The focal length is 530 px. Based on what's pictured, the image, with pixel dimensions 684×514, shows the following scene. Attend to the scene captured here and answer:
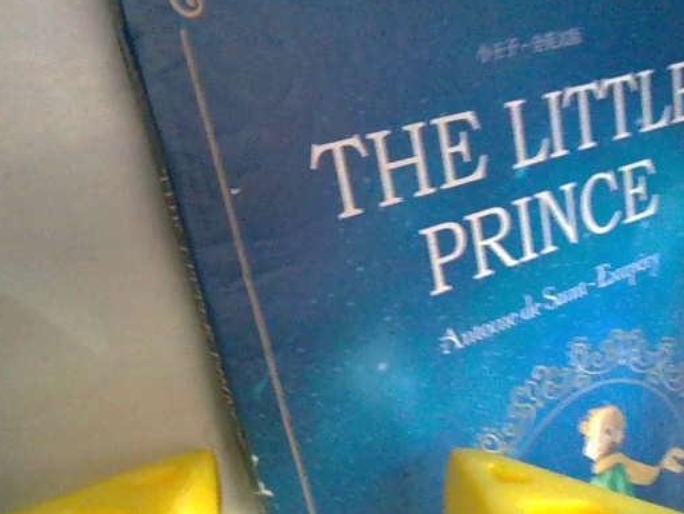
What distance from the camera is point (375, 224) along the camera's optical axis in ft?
0.304

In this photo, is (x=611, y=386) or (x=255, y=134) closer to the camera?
(x=255, y=134)

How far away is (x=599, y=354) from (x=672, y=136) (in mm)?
53

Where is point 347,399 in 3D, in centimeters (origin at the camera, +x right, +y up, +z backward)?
(0.1, -2.6, -9.4)

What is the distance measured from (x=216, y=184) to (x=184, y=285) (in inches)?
0.72

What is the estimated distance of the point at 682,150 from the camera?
12.7 centimetres

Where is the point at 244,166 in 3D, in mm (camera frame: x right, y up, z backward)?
(-15, 14, -81)

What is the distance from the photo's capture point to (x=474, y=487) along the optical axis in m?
0.075

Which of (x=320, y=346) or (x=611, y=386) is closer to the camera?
(x=320, y=346)

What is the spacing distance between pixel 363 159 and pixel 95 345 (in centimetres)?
5.3

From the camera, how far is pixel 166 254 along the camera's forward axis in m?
0.085

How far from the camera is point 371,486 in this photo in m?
0.098

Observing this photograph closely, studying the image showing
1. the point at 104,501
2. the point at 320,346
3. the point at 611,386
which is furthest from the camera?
the point at 611,386

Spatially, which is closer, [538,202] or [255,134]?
[255,134]

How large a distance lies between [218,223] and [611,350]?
0.098 metres

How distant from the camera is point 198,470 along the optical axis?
79mm

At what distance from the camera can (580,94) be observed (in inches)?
4.36

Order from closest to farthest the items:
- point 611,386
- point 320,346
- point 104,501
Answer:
point 104,501 → point 320,346 → point 611,386

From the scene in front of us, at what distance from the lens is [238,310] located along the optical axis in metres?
0.083

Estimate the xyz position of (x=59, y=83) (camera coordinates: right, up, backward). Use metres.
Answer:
(-0.041, 0.025, -0.076)

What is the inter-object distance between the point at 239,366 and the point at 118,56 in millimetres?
51

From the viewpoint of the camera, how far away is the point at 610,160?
117 mm
